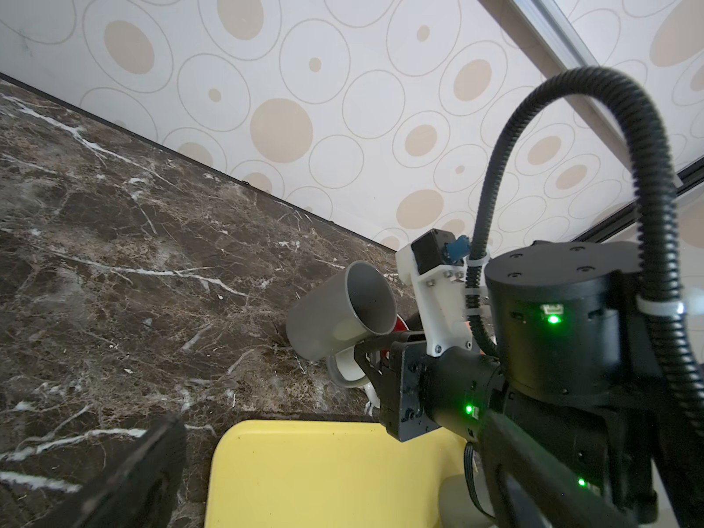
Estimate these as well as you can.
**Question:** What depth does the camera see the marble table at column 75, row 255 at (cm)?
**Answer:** 29.0cm.

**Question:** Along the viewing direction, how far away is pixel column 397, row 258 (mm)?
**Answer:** 268mm.

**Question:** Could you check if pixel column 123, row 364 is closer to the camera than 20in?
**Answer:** Yep.

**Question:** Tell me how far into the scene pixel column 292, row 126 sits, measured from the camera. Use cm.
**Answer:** 49.5cm.

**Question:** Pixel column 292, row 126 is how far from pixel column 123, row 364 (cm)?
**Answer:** 40.0cm.

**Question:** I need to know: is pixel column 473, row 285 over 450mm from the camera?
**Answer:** Nope.

